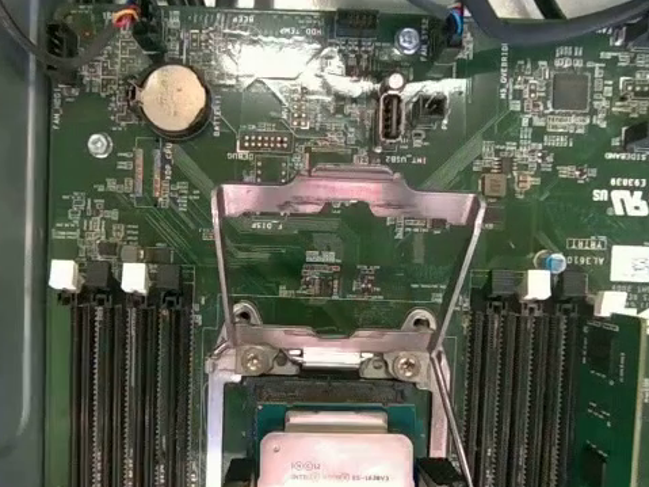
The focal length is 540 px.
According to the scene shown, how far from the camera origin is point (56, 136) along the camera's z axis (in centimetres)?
16.7

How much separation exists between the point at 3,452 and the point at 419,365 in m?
0.125

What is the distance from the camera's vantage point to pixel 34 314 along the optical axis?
0.530 feet

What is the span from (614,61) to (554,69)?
1.9 centimetres

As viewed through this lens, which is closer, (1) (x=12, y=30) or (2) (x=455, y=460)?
(1) (x=12, y=30)

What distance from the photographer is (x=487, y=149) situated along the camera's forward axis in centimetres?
17.2

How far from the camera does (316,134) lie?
0.171m

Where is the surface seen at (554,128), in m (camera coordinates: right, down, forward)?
(0.072, -0.036, 0.173)

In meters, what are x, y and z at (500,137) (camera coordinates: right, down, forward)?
(0.055, -0.033, 0.173)

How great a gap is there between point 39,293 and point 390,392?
11.3cm

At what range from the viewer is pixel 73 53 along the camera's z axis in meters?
0.165

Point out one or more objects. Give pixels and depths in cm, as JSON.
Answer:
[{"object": "green motherboard", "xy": [549, 158], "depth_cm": 17.3}]

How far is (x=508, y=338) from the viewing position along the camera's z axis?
0.168 m

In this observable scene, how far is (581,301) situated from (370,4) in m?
0.118

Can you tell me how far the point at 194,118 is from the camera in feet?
0.535

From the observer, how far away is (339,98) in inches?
6.74

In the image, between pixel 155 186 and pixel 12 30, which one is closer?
pixel 12 30
